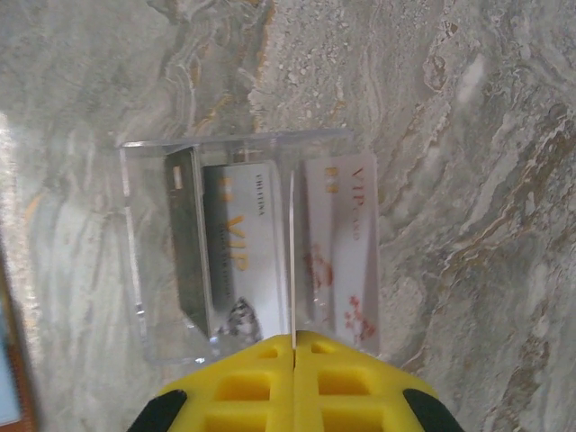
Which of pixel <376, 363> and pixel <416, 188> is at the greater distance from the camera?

Pixel <416, 188>.

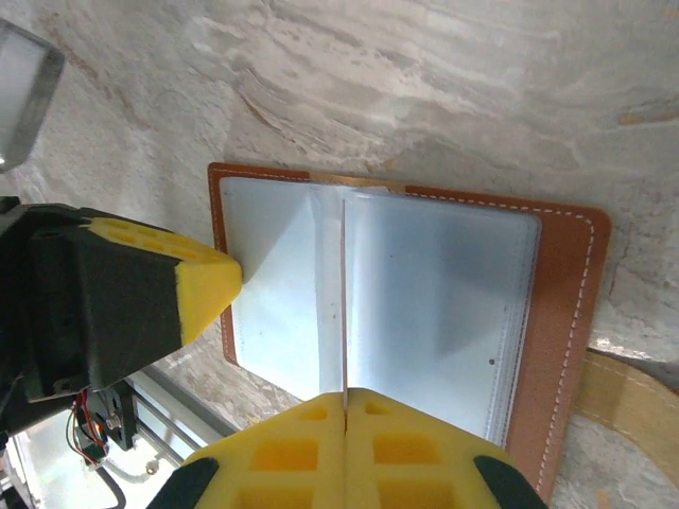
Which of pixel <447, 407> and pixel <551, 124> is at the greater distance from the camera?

Pixel <447, 407>.

